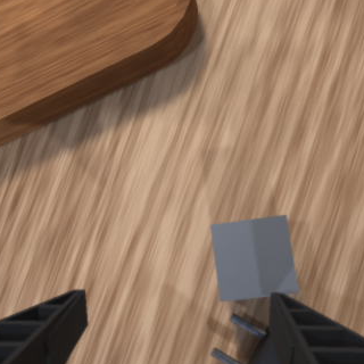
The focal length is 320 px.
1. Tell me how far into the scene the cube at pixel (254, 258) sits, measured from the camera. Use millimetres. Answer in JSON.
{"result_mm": 135}
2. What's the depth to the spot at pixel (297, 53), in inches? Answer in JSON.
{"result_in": 7.2}
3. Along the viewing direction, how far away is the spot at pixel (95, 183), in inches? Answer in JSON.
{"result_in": 7.5}
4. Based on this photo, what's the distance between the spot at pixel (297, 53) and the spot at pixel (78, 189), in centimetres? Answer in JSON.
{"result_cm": 14.5}
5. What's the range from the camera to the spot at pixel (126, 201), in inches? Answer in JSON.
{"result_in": 7.3}
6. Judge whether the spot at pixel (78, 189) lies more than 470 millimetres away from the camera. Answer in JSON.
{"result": false}
